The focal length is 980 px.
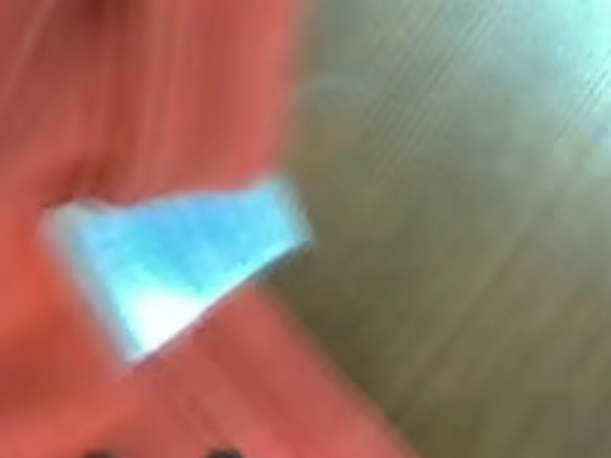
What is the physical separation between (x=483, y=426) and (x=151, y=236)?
0.087 meters

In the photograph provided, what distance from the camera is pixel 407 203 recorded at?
0.641 ft

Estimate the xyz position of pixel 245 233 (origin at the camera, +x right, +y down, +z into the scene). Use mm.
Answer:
(-11, 1, 177)

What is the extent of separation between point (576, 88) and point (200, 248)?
8.3cm

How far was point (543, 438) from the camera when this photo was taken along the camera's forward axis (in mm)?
217

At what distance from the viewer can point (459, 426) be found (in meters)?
0.210

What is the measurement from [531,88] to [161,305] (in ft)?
0.276

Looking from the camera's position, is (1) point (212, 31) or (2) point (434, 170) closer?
(1) point (212, 31)

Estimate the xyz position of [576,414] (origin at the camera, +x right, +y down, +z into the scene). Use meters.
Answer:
(0.055, 0.038, 0.217)

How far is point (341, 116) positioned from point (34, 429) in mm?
80

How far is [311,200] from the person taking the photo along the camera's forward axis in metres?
0.189

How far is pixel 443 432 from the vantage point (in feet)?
0.688

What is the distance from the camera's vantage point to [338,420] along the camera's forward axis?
19.5 cm

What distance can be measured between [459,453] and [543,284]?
0.128 ft

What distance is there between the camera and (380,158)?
0.628 ft

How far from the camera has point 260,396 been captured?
0.186 metres

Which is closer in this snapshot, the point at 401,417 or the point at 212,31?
the point at 212,31

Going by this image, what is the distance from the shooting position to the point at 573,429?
0.218 m

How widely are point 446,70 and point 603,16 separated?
0.033m

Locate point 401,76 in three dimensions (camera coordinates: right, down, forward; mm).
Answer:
(18, -29, 188)
